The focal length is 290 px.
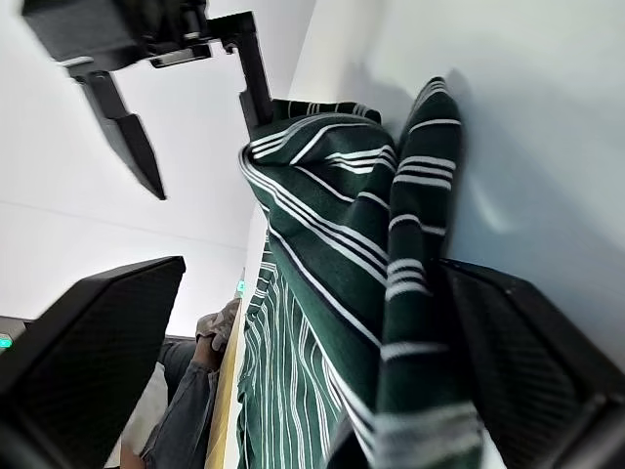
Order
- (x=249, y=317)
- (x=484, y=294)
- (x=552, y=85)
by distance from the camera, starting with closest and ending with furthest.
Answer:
(x=484, y=294) → (x=552, y=85) → (x=249, y=317)

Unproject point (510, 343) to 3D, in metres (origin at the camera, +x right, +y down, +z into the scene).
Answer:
(0.040, 0.019, 0.061)

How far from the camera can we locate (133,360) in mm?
71

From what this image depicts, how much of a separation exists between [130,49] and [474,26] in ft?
0.579

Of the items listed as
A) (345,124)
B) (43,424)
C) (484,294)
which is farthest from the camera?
(345,124)

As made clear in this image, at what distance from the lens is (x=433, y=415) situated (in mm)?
68

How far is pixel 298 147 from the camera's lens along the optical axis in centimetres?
17.5

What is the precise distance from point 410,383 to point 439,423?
0.033 feet

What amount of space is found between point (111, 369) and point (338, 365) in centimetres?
5.5

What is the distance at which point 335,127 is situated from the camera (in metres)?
0.160

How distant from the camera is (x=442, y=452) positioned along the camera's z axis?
0.222 feet

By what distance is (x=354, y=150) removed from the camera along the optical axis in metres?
0.153

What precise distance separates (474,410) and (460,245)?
0.174ft

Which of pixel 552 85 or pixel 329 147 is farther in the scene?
pixel 329 147

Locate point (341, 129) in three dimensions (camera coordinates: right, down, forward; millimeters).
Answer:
(15, -65, 159)

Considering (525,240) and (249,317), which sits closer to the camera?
(525,240)

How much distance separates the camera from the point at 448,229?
0.103 meters

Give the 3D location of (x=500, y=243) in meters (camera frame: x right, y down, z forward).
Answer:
(0.059, -0.002, 0.094)

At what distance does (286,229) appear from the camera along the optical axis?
0.160 m

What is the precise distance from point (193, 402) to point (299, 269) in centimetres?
85.9

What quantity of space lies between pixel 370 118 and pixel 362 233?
0.109 metres

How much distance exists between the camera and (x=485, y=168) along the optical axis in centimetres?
10.6

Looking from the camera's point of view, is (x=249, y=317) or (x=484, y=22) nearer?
(x=484, y=22)
